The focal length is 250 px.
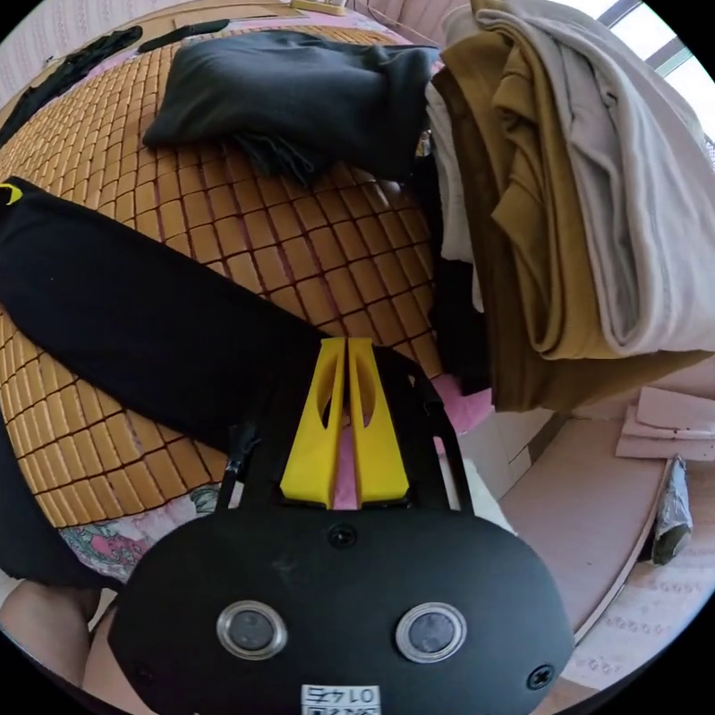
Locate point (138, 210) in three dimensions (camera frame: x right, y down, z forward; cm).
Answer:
(-21.9, -14.4, 16.3)

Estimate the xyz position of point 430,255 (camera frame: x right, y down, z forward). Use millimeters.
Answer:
(79, -107, 248)

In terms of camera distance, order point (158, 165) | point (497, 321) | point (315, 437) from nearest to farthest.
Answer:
point (315, 437) < point (497, 321) < point (158, 165)

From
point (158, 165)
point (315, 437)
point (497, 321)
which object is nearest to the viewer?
point (315, 437)

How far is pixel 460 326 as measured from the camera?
0.22 meters

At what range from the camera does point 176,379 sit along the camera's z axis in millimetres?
169

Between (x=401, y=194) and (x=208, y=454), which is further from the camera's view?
(x=401, y=194)

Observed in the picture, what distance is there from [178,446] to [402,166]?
0.33 meters

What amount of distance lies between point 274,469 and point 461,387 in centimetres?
22.5

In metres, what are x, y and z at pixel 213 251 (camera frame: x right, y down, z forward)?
(-0.127, -0.093, 0.187)

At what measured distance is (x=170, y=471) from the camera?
0.542 ft

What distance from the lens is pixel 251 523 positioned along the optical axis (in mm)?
47

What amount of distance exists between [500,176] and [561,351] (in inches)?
3.78

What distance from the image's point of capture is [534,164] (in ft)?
0.27

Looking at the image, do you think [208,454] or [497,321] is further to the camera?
[208,454]

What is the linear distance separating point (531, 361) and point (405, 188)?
24.0cm

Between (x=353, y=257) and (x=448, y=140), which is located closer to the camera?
(x=448, y=140)

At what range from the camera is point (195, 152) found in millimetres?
182

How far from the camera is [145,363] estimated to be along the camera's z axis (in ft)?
0.53

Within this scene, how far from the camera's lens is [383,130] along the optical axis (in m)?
0.18

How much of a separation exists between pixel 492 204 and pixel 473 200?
20 millimetres

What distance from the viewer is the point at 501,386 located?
0.13 m

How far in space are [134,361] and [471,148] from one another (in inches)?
11.67
